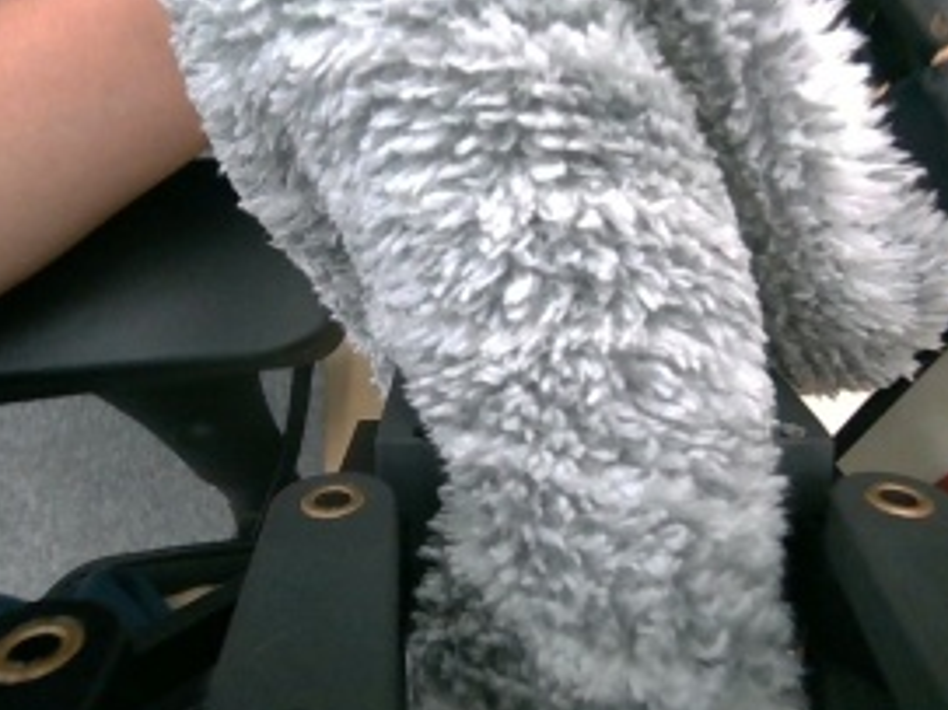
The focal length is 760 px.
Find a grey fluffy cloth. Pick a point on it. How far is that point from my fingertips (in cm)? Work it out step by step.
Where the fingertips would meet: at (568, 383), depth ≈ 11.2 cm
Grey fluffy cloth: at (543, 120), depth ≈ 7.1 cm
Forward = object depth − fingertip depth = 7.1 − 11.2 = -4.1 cm
Right of the fingertips ≈ -0.6 cm
Down from the fingertips ≈ -2.7 cm
Total distance = √(forward² + right² + down²) = √((-4.1)² + (-0.6)² + (-2.7)²) = 4.9 cm
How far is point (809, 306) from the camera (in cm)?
8.3
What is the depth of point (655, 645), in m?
0.07
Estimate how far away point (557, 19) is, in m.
0.07
